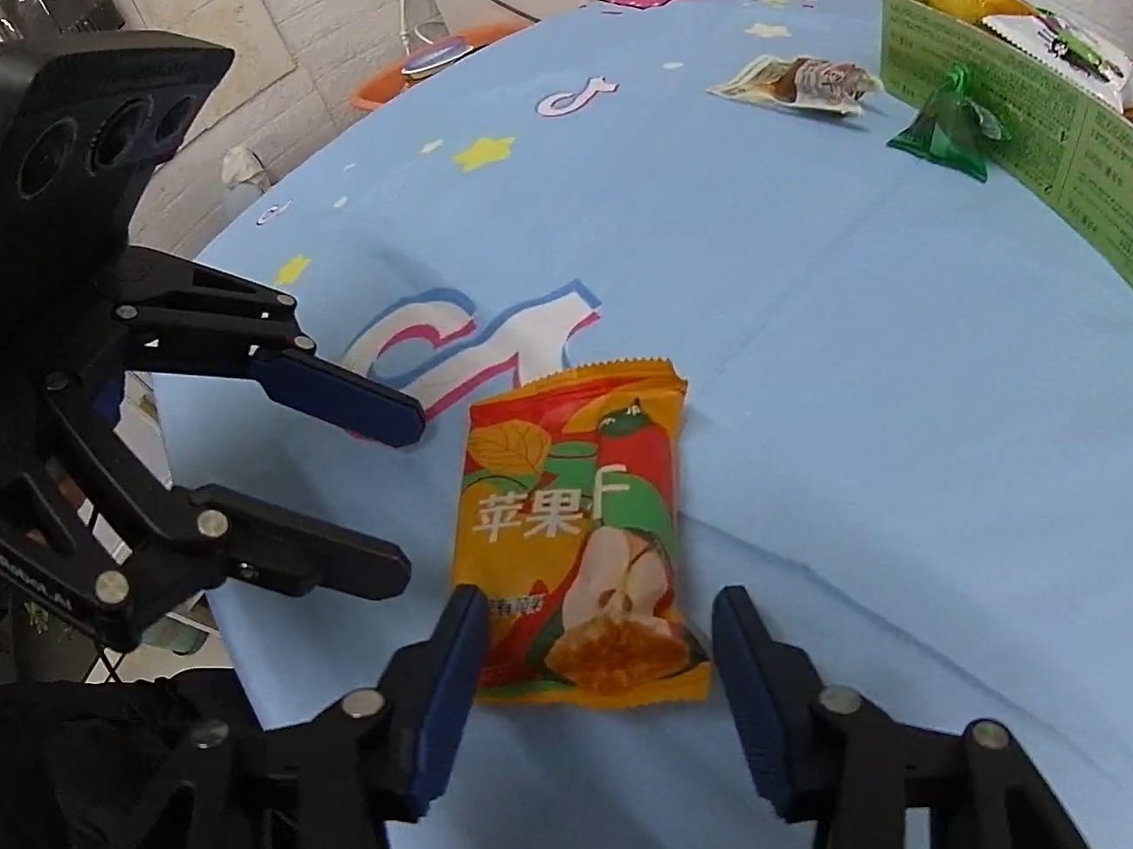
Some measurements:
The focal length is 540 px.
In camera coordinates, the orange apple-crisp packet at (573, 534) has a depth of 12.5 centimeters.
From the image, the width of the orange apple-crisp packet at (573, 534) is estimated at 5.7 centimeters.
